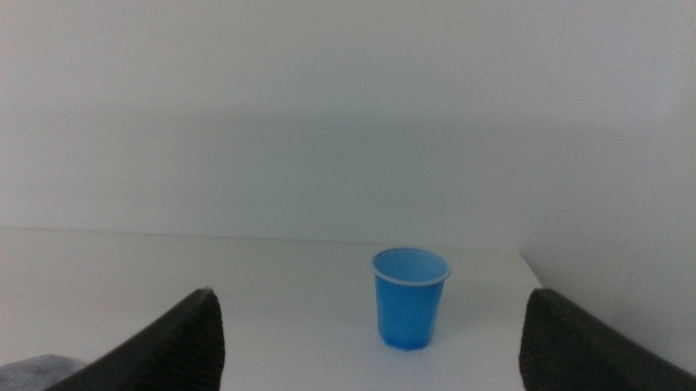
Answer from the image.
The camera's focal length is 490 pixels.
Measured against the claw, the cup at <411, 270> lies right.
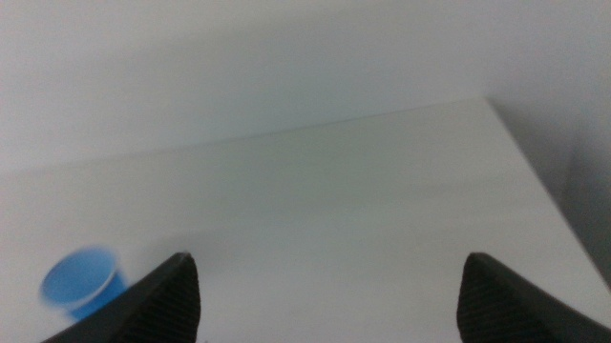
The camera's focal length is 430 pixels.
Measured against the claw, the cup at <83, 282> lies left.
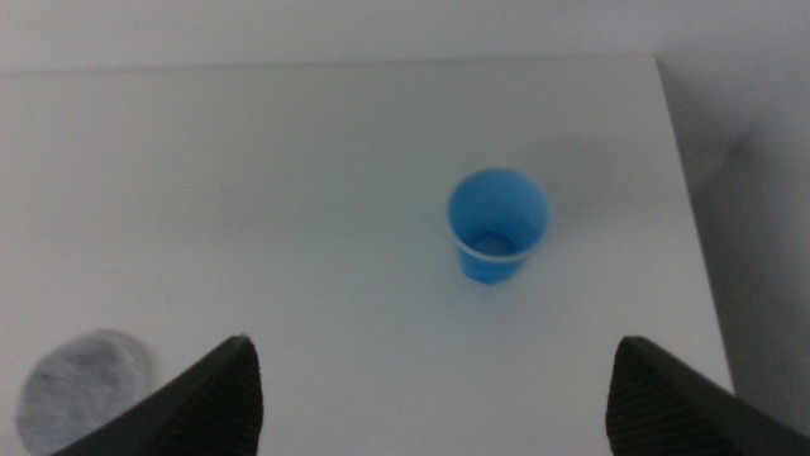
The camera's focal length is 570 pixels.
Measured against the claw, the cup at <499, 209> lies right.
